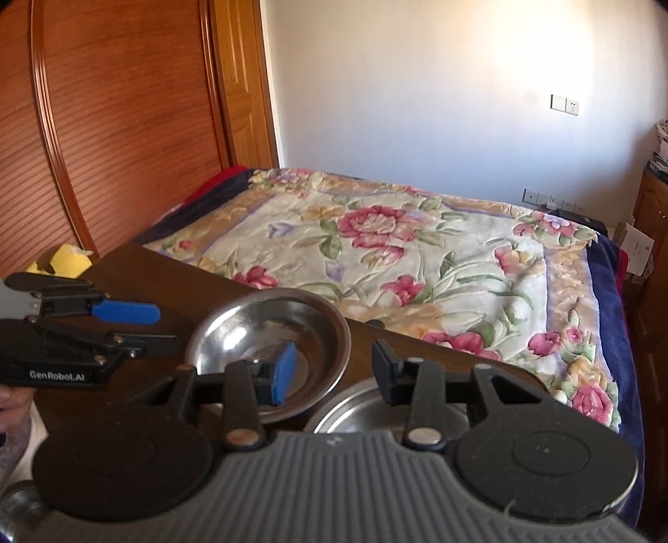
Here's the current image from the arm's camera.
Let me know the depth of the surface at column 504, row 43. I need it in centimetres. 110.6
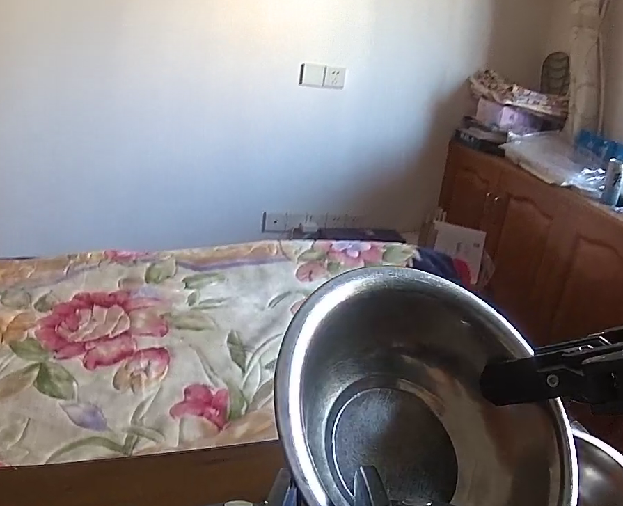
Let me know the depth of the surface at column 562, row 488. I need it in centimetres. 16.8
